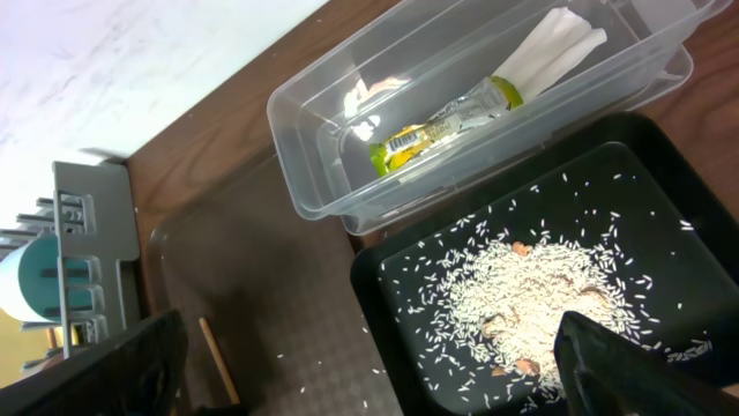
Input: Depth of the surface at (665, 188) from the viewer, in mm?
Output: Approximately 282mm
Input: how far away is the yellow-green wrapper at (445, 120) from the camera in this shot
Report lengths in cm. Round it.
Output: Approximately 32cm
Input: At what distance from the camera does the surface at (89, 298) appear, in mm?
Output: Approximately 464mm
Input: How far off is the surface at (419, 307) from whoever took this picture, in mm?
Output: Approximately 351mm
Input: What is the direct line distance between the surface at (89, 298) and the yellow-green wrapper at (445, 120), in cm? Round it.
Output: Approximately 48cm
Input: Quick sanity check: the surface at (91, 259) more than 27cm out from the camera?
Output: Yes
